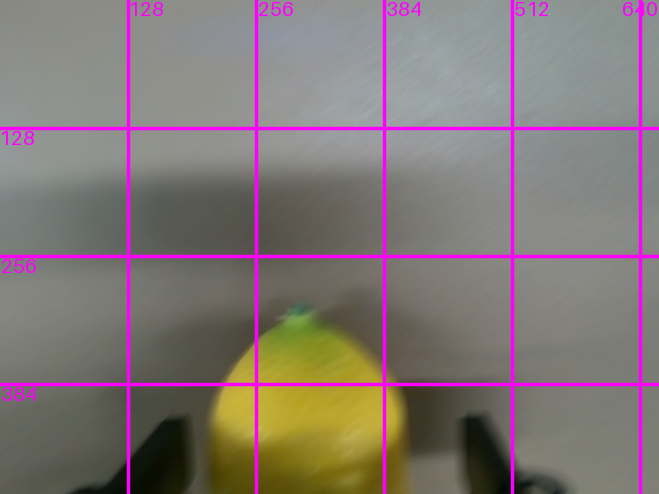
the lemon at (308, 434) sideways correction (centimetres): left by 0.2
